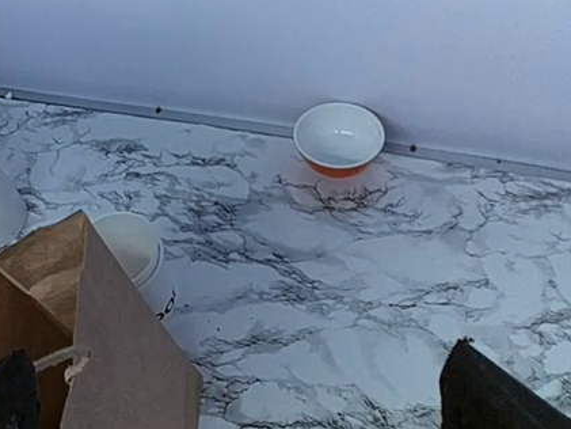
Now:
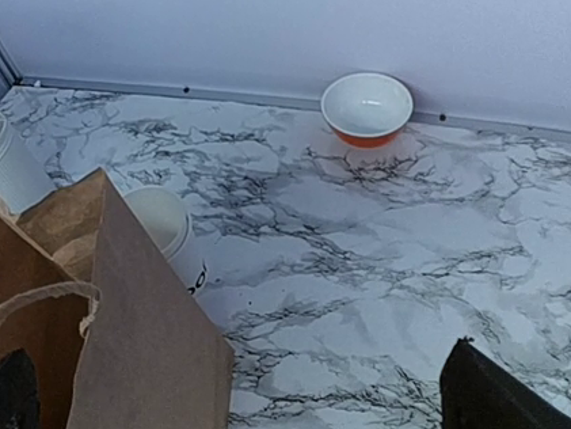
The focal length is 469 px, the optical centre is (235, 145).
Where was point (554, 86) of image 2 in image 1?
[525, 122]
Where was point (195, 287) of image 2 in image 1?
[165, 312]
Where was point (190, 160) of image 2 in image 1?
[161, 183]
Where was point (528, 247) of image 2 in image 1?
[493, 280]
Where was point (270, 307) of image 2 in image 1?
[238, 334]
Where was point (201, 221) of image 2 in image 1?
[170, 246]
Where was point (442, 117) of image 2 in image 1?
[413, 148]
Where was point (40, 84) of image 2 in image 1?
[11, 96]
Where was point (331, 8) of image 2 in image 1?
[308, 38]
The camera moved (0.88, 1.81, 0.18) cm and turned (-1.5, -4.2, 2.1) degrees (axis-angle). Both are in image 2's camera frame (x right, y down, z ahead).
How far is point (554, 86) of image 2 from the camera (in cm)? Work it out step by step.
In image 1: (525, 122)
Lens distortion: too large to triangulate
Depth ≈ 51.2 cm
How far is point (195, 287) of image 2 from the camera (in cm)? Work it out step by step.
In image 1: (165, 312)
Lens distortion: too large to triangulate
Depth ≈ 48.5 cm
